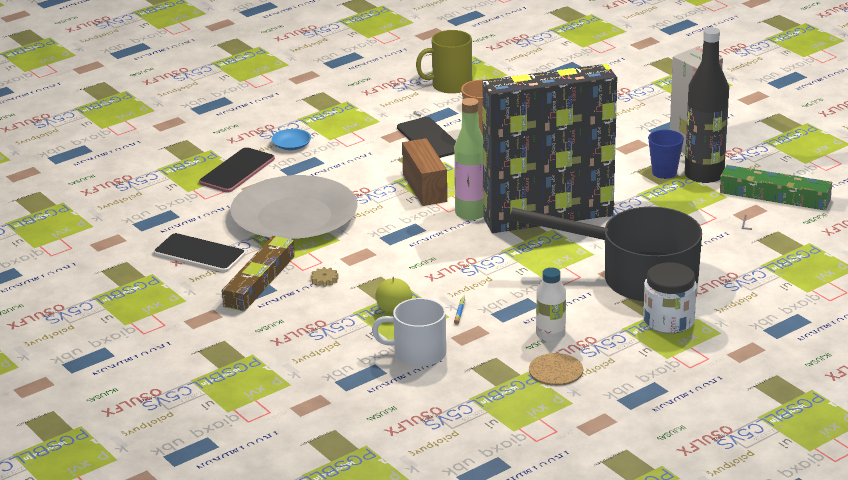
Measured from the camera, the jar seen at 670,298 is 3.65 metres away.
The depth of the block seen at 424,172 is 4.05 metres.
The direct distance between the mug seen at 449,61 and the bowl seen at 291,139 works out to 0.38 metres.
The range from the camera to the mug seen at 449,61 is 4.44 metres.
